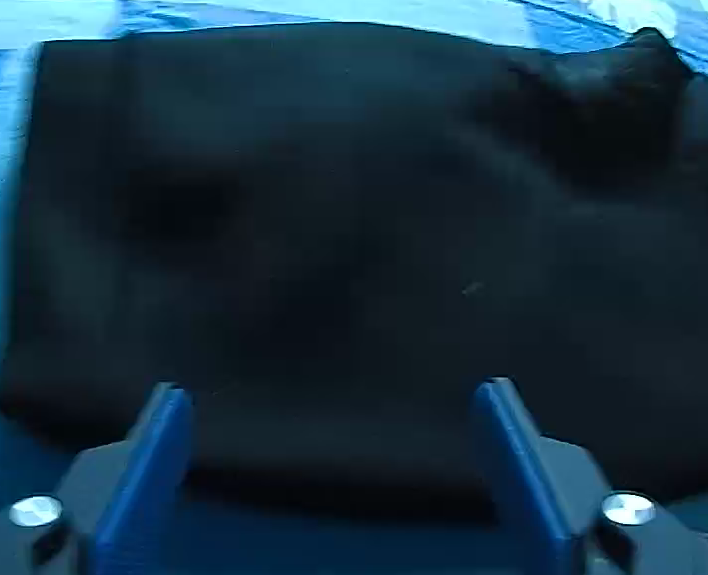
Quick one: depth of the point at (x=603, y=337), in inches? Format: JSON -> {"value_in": 7.7}
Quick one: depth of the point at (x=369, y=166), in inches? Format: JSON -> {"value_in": 7.7}
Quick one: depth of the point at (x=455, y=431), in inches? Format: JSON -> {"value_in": 6.6}
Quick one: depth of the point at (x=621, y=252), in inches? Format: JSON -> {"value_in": 8.5}
